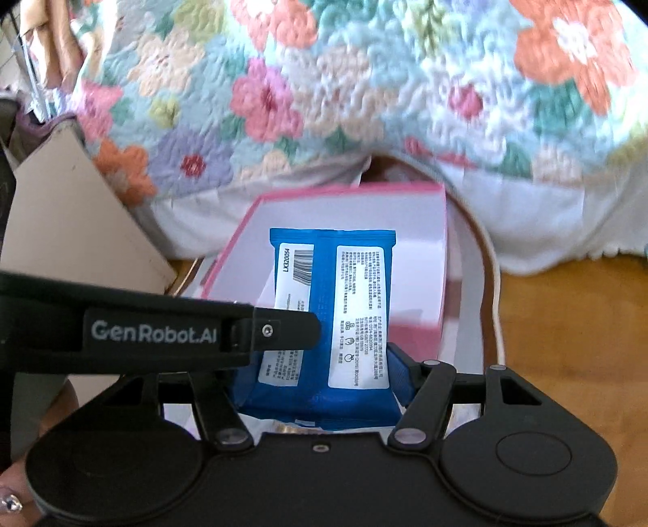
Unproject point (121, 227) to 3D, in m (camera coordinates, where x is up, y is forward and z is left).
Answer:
(0.093, 0.438, 0.349)

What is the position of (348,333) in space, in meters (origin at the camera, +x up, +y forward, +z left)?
(-0.023, 0.130, -0.012)

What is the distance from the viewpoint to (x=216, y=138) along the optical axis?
1.491ft

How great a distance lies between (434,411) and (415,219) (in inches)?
14.43

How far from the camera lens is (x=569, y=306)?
313 millimetres

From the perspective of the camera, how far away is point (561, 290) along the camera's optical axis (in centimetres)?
33.0

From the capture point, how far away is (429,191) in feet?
1.17

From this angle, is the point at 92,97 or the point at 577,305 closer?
the point at 577,305

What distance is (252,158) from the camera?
1.575ft

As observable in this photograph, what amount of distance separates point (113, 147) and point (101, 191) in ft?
0.30

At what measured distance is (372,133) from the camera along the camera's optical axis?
0.36 metres

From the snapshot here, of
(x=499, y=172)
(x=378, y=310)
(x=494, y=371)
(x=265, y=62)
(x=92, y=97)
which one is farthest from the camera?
(x=92, y=97)

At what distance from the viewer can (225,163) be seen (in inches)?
18.98

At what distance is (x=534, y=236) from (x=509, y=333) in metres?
0.13

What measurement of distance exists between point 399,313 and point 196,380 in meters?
0.32

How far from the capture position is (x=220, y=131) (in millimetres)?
448

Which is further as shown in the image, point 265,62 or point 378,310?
point 265,62
